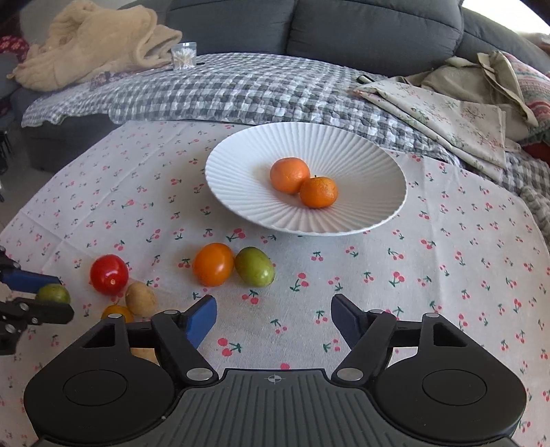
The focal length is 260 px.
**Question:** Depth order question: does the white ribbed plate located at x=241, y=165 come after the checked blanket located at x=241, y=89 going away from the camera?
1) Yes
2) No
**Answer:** 2

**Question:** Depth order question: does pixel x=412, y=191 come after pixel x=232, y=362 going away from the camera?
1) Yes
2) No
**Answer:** 1

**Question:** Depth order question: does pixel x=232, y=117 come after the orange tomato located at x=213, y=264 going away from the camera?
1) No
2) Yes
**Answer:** 2

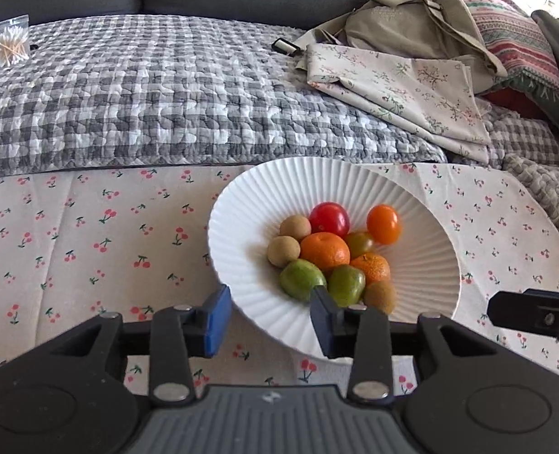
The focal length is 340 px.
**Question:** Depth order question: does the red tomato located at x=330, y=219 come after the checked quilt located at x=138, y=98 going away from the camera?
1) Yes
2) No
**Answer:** 2

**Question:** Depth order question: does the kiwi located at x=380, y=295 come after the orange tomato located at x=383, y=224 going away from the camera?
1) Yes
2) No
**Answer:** 2

